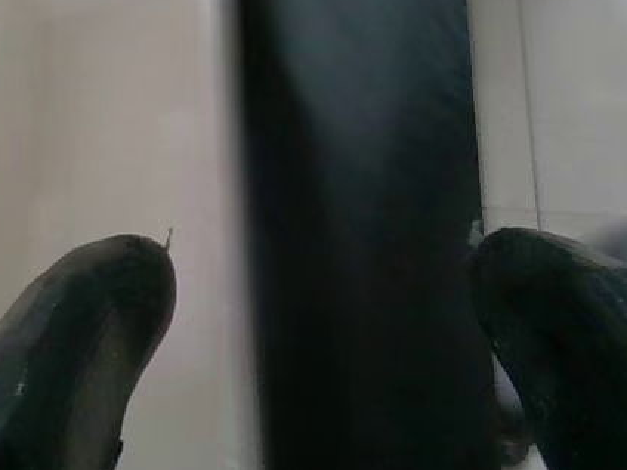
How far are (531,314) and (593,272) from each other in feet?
0.054

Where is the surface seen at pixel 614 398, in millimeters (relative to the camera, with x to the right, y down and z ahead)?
(34, 19, 71)

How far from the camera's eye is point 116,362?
77 millimetres

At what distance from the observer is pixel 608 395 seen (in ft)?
0.235

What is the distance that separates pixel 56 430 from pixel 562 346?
61 mm

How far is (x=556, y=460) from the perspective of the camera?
0.080 metres

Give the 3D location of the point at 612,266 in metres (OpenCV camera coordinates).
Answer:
(0.035, 0.004, 0.073)

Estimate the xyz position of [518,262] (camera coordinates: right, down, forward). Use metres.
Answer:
(0.029, 0.004, 0.087)

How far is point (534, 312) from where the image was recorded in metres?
0.085

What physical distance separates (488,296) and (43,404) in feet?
0.219

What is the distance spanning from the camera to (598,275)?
0.071 m

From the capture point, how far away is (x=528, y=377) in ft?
0.289

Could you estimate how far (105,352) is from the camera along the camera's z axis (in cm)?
7.4

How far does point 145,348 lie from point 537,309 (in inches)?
2.25

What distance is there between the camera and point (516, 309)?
0.295 ft

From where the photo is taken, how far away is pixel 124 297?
83mm
